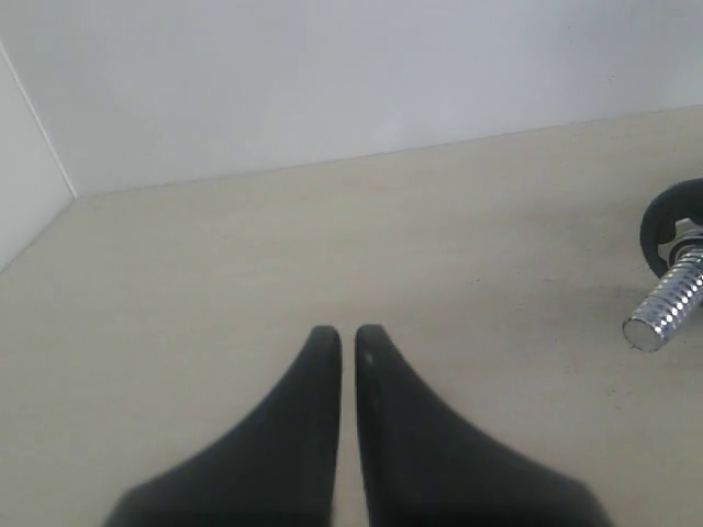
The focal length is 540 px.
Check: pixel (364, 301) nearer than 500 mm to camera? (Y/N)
Y
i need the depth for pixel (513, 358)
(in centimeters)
34.8 cm
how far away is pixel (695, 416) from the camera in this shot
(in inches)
11.6 in
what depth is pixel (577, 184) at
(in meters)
0.519 m
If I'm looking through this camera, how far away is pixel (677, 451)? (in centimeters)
28.5 cm
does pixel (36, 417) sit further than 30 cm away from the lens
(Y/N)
Y
